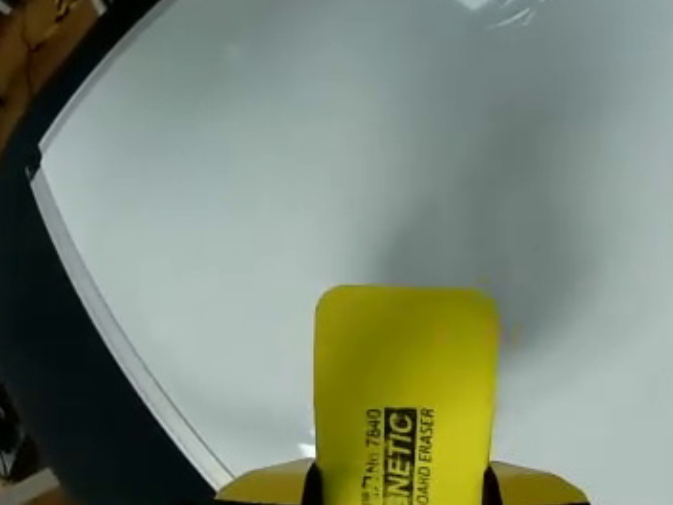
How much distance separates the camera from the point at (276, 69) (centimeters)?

20.7 centimeters

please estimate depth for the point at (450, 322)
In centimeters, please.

9.5 centimeters

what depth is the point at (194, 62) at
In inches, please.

8.7 inches

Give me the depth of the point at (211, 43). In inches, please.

8.6 inches

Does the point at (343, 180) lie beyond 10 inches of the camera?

No

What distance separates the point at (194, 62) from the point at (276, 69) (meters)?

0.060 meters

